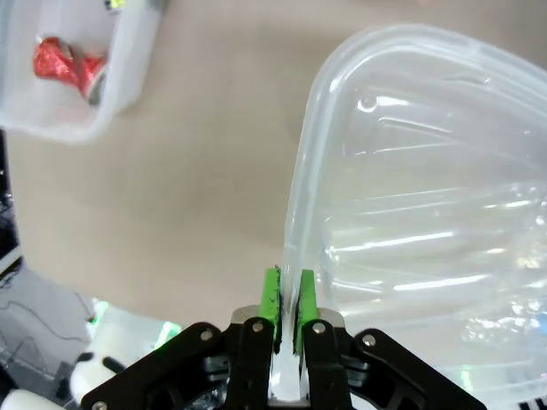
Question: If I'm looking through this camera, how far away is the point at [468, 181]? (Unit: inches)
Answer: ~11.3 in

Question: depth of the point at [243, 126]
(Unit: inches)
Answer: ~12.4 in

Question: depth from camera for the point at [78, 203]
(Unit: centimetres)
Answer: ~37.1 cm

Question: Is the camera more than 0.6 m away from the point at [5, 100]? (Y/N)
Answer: N

